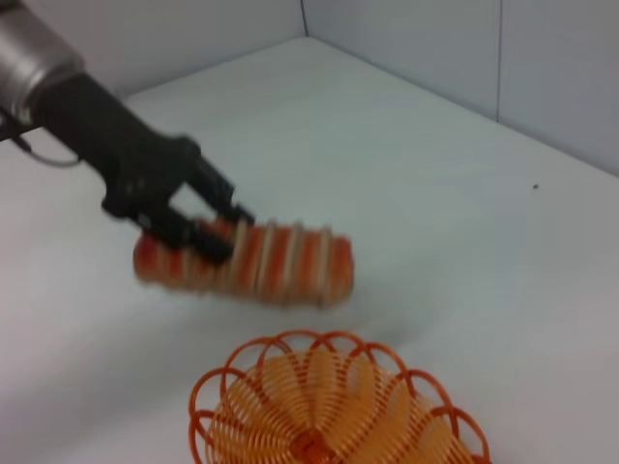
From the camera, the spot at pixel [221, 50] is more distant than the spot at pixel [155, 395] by 18.1 in.
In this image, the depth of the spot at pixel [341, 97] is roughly 27.4 in.
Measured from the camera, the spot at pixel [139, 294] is 18.6 in away.
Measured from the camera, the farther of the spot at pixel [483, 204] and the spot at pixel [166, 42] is the spot at pixel [166, 42].
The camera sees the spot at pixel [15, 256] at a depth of 21.6 in.
